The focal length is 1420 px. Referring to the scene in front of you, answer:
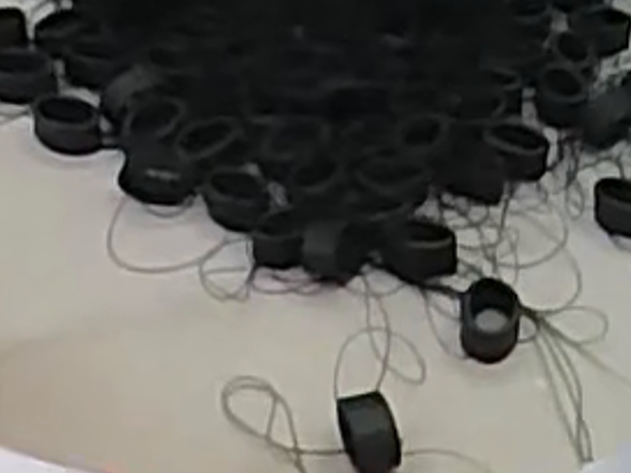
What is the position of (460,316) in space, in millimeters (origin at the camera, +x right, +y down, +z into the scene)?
(36, 20, 354)

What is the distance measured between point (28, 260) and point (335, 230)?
0.081 m

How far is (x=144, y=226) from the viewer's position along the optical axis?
0.395 m

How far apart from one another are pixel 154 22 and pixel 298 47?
0.149 ft

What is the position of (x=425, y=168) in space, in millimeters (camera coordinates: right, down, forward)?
(31, -19, 401)

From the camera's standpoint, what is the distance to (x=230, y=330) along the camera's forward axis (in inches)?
14.06

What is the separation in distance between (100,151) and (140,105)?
2.1cm

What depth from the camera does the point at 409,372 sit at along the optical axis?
343 mm

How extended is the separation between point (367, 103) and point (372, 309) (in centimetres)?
9.0

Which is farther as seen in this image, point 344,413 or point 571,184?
point 571,184

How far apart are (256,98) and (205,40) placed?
36 millimetres

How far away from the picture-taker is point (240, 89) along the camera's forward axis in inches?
16.87

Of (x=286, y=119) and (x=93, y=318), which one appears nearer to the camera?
(x=93, y=318)

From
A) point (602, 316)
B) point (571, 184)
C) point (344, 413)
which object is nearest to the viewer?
point (344, 413)

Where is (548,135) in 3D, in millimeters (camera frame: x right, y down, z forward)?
(70, -30, 421)

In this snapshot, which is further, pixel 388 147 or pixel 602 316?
pixel 388 147

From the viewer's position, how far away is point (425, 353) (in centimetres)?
34.7

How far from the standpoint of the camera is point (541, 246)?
376 mm

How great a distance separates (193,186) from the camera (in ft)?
1.324

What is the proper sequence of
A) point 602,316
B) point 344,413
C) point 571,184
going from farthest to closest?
point 571,184
point 602,316
point 344,413

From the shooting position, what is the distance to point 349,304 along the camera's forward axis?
1.176 feet

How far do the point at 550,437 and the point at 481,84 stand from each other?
14.2cm

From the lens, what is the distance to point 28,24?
45.7cm
